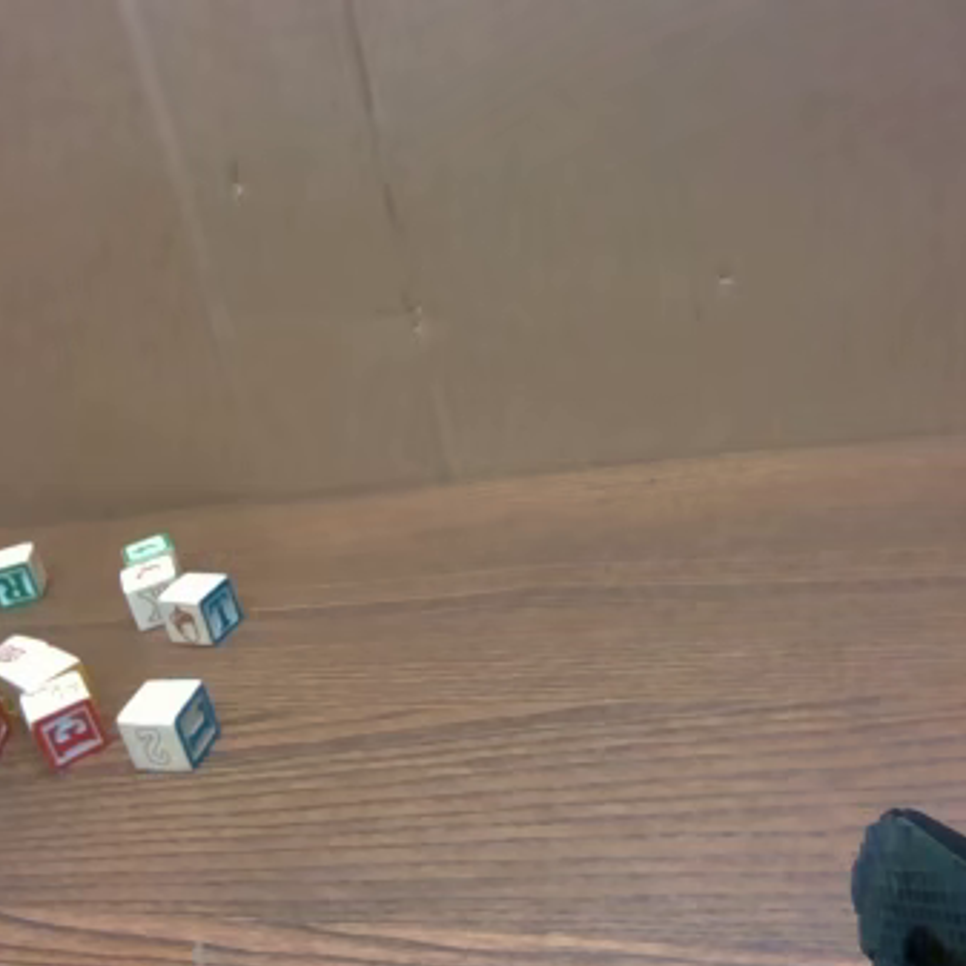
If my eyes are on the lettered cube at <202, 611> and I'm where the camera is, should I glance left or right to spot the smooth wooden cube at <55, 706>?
left
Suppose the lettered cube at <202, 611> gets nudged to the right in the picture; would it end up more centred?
yes
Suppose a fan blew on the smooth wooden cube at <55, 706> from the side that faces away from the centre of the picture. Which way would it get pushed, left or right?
right
